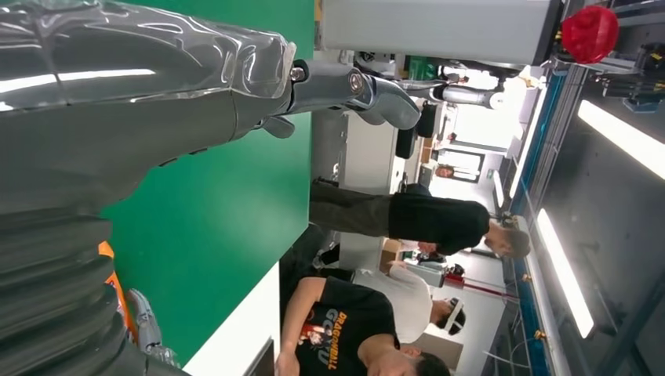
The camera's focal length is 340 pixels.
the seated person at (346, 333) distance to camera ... 1.44 m
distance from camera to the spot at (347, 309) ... 1.47 m
